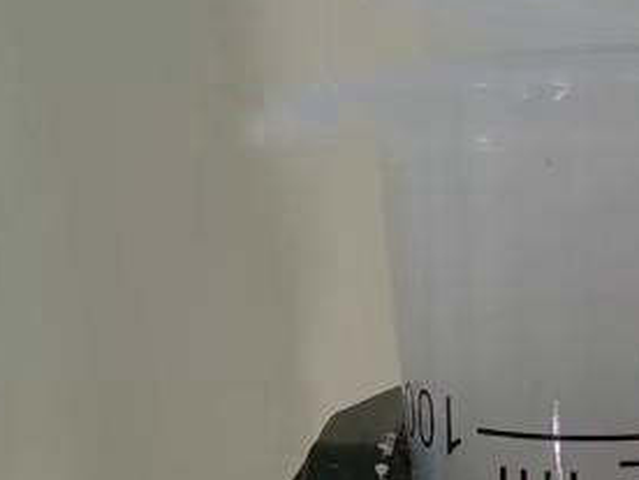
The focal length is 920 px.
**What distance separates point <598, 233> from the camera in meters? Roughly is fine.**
0.07

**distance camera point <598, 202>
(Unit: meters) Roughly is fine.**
0.07

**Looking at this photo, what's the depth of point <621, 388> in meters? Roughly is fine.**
0.07

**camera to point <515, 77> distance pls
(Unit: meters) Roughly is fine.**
0.07

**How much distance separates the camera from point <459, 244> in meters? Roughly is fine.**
0.08

